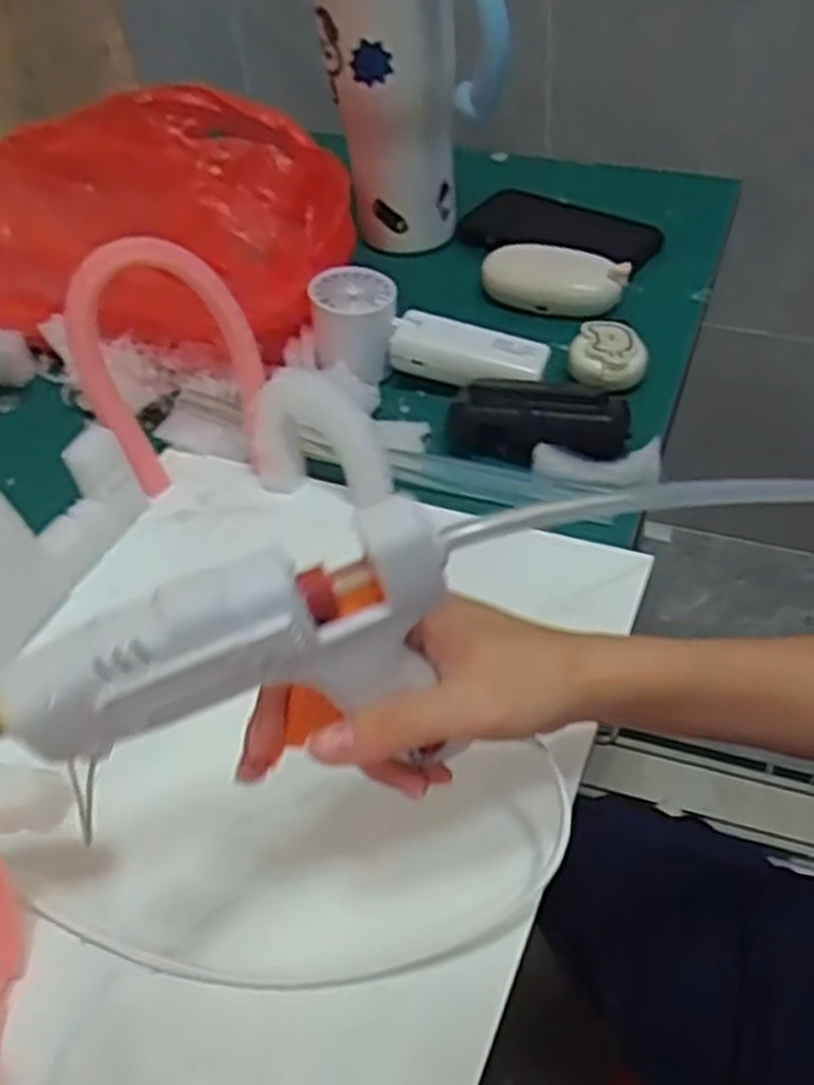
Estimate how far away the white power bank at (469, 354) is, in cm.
55.7
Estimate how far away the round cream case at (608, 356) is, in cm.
56.4
